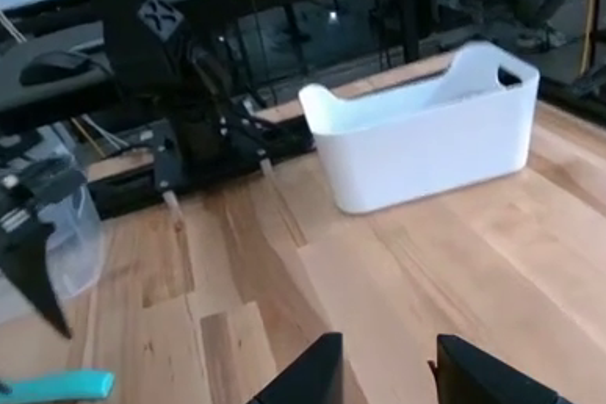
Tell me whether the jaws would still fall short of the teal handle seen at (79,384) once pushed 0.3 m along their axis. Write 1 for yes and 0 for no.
0
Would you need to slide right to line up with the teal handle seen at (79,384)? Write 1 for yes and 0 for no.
0
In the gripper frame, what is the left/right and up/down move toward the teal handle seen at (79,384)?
left 0.189 m, then down 0.136 m
